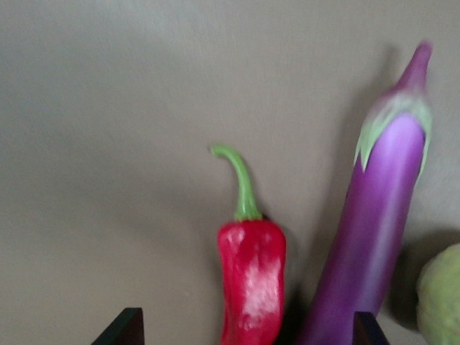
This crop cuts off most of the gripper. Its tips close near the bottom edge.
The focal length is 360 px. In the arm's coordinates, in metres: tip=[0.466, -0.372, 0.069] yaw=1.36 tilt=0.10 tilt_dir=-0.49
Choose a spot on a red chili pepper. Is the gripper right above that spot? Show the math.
Red chili pepper: pixel (251, 243)
Going straight down, the gripper lands at: (255, 290)
Error right in the picture ≈ -0.002 m
Error up in the picture ≈ 0.027 m
Picture right, in the arm's axes = (cos(yaw), sin(yaw)) = (cos(1.36), sin(1.36)) = (0.209, 0.978)
Picture up, in the arm's axes = (-sin(yaw), cos(yaw)) = (-0.978, 0.209)
Move = error right × picture right + error up × picture up = -0.002 × (0.209, 0.978) + 0.027 × (-0.978, 0.209) = (-0.027, 0.004) m
Goal = tip + move = (0.466, -0.372) + (-0.027, 0.004) = (0.439, -0.368) m
Distance to move = √((-0.027)² + 0.004²) = 0.027 m
Lined up (within 0.02 m)? 0.027 ≥ 0.02, so no
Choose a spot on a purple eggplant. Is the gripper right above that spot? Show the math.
Purple eggplant: pixel (392, 146)
Going straight down, the gripper lands at: (255, 290)
Error right in the picture ≈ 0.073 m
Error up in the picture ≈ 0.082 m
Picture right, in the arm's axes = (cos(yaw), sin(yaw)) = (cos(1.36), sin(1.36)) = (0.209, 0.978)
Picture up, in the arm's axes = (-sin(yaw), cos(yaw)) = (-0.978, 0.209)
Move = error right × picture right + error up × picture up = 0.073 × (0.209, 0.978) + 0.082 × (-0.978, 0.209) = (-0.065, 0.089) m
Goal = tip + move = (0.466, -0.372) + (-0.065, 0.089) = (0.401, -0.283) m
Distance to move = √((-0.065)² + 0.089²) = 0.110 m
Lined up (within 0.02 m)? 0.110 ≥ 0.02, so no
